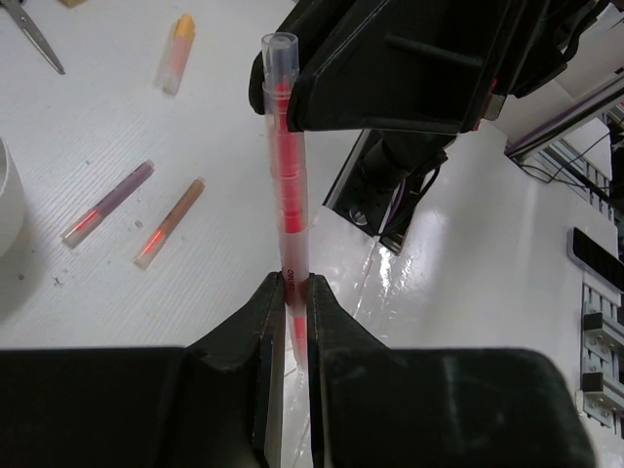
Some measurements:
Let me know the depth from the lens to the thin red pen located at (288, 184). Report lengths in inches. 4
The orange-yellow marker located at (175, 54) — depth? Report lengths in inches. 19
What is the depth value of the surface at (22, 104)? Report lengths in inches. 15
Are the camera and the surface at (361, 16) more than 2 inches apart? yes
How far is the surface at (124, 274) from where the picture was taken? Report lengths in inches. 14
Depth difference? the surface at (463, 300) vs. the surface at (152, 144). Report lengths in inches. 5
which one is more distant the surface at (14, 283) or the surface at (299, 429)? surface at (299, 429)
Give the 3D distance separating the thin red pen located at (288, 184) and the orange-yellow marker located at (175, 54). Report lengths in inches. 18
